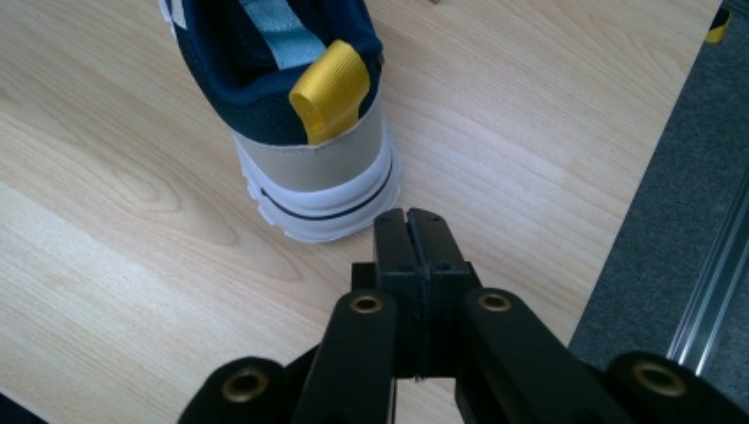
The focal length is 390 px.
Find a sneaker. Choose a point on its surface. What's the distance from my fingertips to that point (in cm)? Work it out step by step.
Where the fingertips would meet: at (404, 234), depth ≈ 11.2 cm
Sneaker: at (285, 57), depth ≈ 16.1 cm
Forward = object depth - fingertip depth = 16.1 - 11.2 = 4.9 cm
Right of the fingertips ≈ -4.6 cm
Down from the fingertips ≈ -7.1 cm
Total distance = √(forward² + right² + down²) = √(4.9² + (-4.6)² + (-7.1)²) = 9.8 cm
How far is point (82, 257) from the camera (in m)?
0.20
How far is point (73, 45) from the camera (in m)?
0.22
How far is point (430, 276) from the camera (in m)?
0.08
